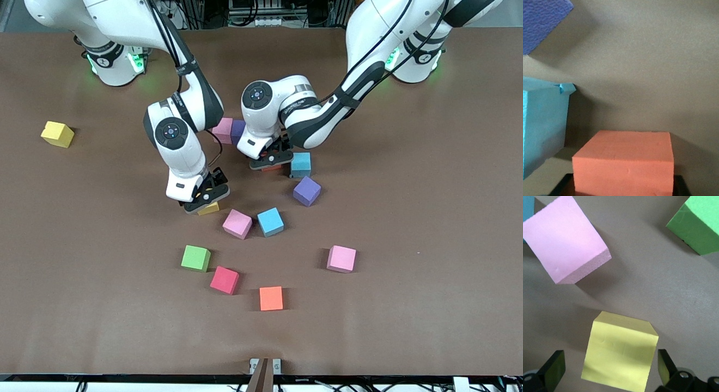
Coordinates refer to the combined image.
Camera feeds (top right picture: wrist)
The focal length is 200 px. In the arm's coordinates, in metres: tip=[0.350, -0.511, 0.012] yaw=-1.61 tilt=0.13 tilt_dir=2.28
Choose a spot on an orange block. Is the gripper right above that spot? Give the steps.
Orange block: at (622, 178)
Spot straight below the gripper: (624, 188)
Gap right in the picture ≈ 0.007 m
Gap up in the picture ≈ 0.031 m
Picture right, in the arm's axes = (cos(yaw), sin(yaw)) = (cos(-1.61), sin(-1.61)) = (-0.039, -0.999)
Picture up, in the arm's axes = (-sin(yaw), cos(yaw)) = (0.999, -0.039)
Move = gap right · picture right + gap up · picture up = 0.007 · (-0.039, -0.999) + 0.031 · (0.999, -0.039) = (0.031, -0.008) m
New position = tip + move = (0.350, -0.511) + (0.031, -0.008) = (0.381, -0.519) m
Distance to move = √(0.031² + (-0.008)²) = 0.032 m
Lined up (within 0.02 m)? 0.032 ≥ 0.02, so no
